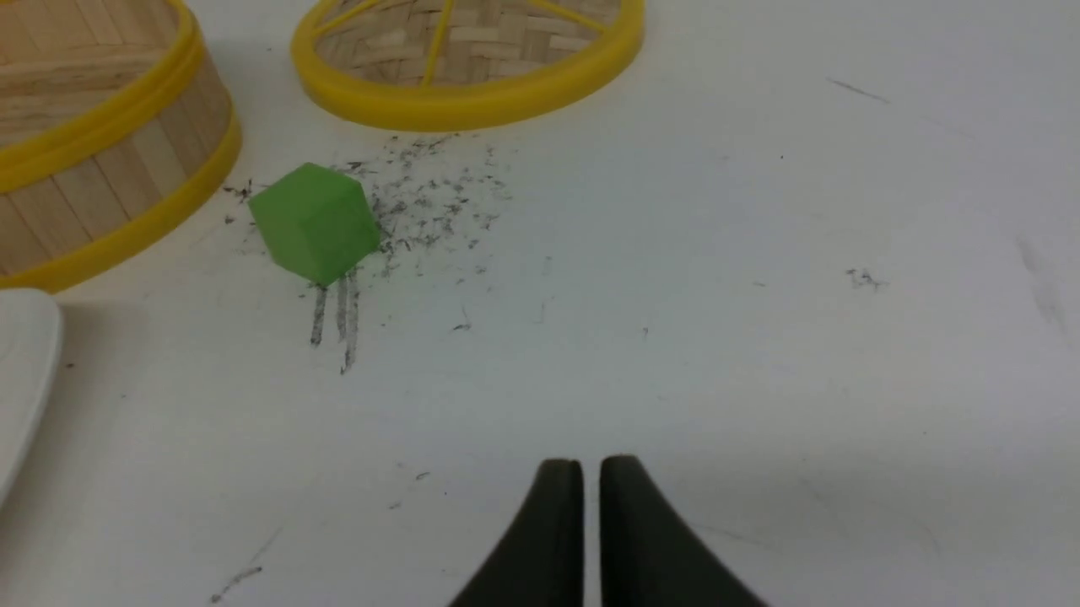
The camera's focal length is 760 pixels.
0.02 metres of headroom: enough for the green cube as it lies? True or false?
false
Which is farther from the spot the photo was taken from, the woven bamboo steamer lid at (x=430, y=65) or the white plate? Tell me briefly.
My answer is the woven bamboo steamer lid.
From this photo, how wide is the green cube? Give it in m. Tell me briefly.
0.049 metres or so.
